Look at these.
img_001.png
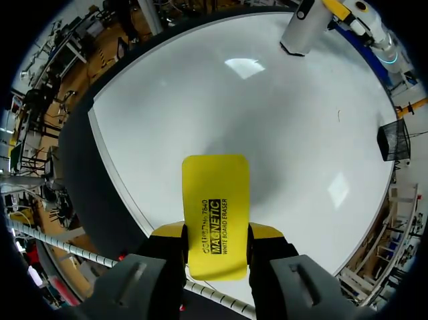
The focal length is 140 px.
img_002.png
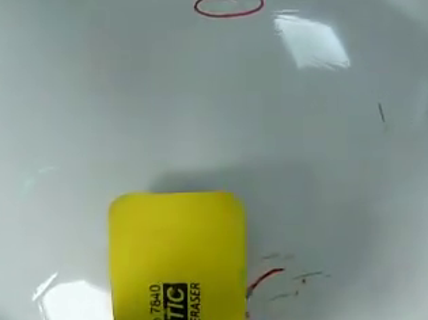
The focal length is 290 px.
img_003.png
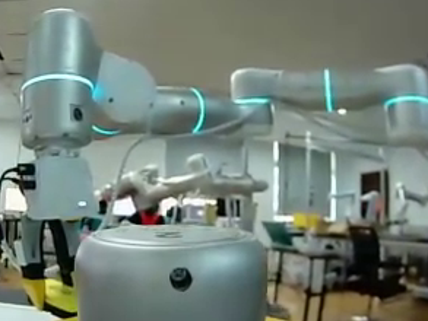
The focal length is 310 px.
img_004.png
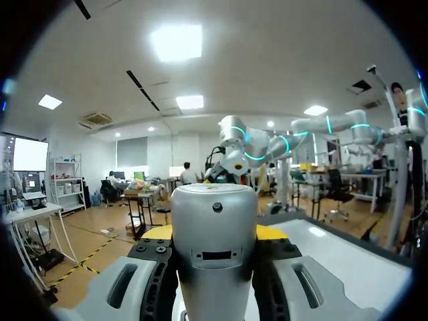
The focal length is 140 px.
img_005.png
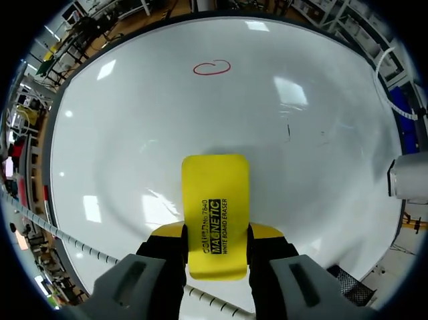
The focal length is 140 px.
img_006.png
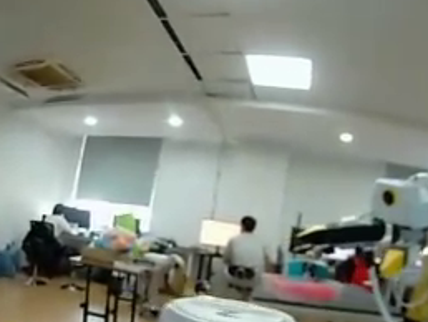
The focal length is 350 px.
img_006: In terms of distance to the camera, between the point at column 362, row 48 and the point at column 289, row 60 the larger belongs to the point at column 289, row 60.
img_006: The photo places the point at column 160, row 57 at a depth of 342.0 centimeters.
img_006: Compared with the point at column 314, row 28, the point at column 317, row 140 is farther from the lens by 219.1 centimeters.
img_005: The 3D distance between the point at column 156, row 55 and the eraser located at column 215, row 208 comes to 21.0 centimeters.
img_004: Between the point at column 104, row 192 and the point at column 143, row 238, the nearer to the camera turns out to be the point at column 143, row 238.
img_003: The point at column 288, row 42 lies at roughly 294.0 centimeters from the camera.
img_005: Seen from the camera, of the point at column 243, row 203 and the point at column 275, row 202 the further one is the point at column 275, row 202.
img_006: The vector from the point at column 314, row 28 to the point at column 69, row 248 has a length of 441.8 centimeters.
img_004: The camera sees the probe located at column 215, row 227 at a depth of 6.9 centimeters.
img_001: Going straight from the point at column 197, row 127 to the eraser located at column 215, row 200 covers 10.4 centimeters.
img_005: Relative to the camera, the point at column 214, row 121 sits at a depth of 13.1 centimeters.
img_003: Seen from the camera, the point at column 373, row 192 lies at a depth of 510.2 centimeters.
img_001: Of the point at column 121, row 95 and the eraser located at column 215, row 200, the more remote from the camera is the point at column 121, row 95.
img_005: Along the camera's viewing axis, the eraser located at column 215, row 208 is 9.0 centimeters out.
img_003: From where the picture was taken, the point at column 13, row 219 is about 381.8 centimeters away.
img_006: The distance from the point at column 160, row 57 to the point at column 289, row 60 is 125.7 centimeters.
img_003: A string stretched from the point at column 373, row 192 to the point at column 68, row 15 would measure 572.3 centimeters.
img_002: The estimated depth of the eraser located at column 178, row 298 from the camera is 8.2 centimeters.
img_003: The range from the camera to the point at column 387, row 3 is 206.1 centimeters.
